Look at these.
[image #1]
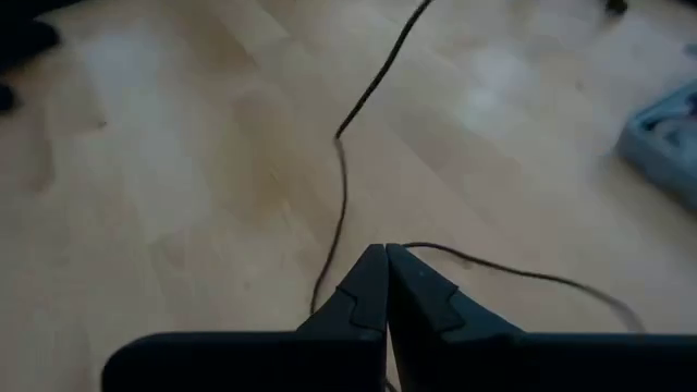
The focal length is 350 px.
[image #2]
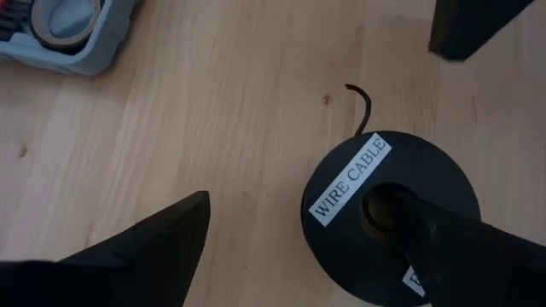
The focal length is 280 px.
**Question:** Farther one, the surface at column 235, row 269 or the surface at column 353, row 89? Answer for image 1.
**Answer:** surface at column 353, row 89

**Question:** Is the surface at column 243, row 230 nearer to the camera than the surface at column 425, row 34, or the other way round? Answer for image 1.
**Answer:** surface at column 243, row 230

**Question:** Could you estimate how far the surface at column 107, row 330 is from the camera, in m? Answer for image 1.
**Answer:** 0.185

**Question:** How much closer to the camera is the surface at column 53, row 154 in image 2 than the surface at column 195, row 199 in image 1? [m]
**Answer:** 0.074

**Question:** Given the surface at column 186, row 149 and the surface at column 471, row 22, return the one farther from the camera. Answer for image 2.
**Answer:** surface at column 186, row 149

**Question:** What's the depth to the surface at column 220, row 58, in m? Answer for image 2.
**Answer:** 0.162

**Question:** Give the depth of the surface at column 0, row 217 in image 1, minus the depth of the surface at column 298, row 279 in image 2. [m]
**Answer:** 0.098

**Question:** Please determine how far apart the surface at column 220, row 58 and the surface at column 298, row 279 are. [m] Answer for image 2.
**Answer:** 0.129

